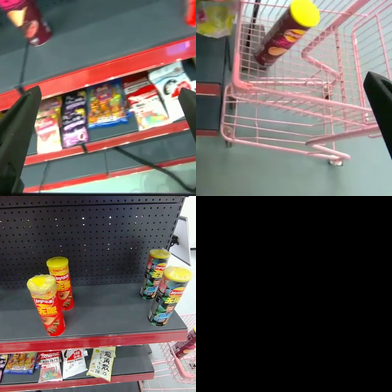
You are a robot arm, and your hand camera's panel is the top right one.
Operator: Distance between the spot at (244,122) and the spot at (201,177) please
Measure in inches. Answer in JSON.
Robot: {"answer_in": 12.4}
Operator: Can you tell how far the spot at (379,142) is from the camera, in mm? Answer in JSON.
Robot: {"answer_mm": 1380}
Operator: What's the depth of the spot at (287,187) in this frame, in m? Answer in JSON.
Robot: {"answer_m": 1.140}
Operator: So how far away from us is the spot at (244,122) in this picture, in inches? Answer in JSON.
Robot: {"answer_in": 43.6}
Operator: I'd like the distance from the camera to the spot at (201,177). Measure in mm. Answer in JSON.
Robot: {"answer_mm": 1021}
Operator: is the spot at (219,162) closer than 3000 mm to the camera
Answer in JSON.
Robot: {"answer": true}
